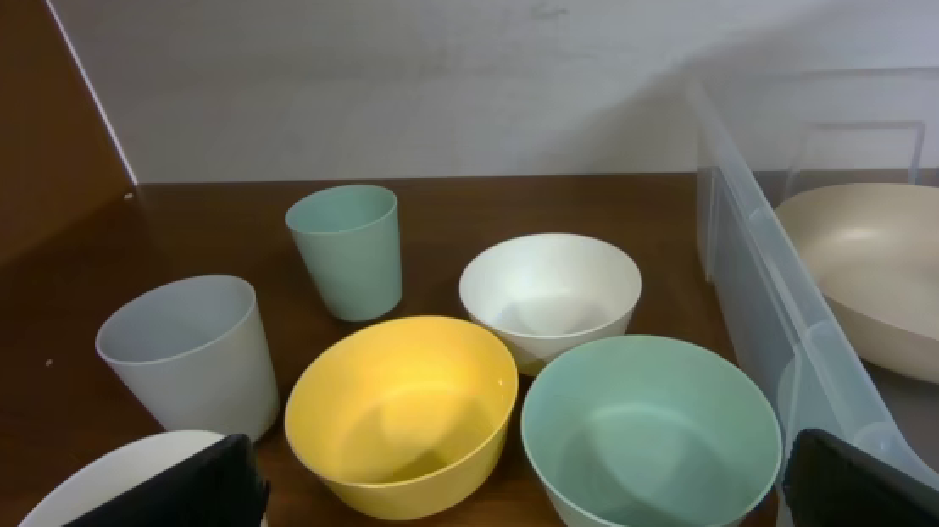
Does the left side of the frame lie nearer to the container near 805,131 than the right side does?
a. yes b. no
b

A person stands in front of the camera, facing it. Which of their hands, right or left, is nearer to the container near 805,131?
a. right b. left
b

